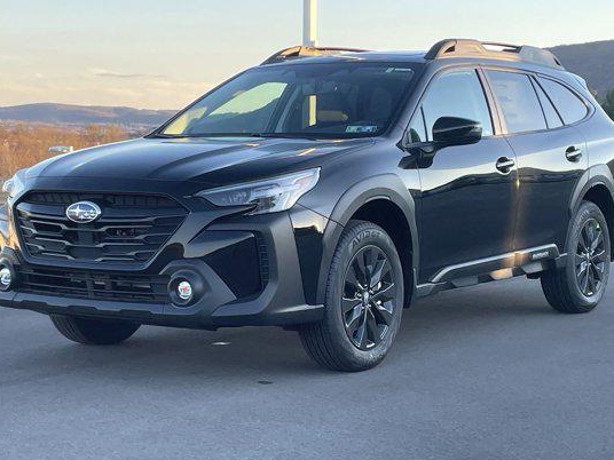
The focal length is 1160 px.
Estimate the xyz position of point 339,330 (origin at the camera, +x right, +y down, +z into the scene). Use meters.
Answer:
(0.17, 0.54, 6.19)

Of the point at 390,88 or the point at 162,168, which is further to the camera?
the point at 390,88

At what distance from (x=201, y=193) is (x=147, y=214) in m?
0.30

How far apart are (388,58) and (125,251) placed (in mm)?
2511

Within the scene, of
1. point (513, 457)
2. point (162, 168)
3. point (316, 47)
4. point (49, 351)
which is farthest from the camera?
point (316, 47)

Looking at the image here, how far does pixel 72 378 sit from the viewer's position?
6269 millimetres

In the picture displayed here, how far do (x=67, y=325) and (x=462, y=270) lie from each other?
8.16 ft

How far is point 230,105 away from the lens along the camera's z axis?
7755 mm

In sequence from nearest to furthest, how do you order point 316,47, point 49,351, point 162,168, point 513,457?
point 513,457, point 162,168, point 49,351, point 316,47

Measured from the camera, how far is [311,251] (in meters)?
6.02

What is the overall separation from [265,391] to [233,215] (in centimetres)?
93

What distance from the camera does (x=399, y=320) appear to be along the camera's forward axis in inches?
263

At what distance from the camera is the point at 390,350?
275 inches

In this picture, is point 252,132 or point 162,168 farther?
point 252,132

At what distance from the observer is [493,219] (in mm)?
7530

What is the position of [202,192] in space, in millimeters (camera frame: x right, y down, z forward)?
(-527, -187, 5813)

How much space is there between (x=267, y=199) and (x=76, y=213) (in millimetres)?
1003

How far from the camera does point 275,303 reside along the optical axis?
5872 millimetres

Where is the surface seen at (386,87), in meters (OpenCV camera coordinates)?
(0.50, -0.89, 7.21)

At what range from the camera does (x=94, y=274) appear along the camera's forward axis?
6.00 m

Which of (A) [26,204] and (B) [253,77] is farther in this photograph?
(B) [253,77]

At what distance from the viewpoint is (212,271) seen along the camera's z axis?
5.81m

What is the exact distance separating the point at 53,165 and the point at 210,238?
1196 mm
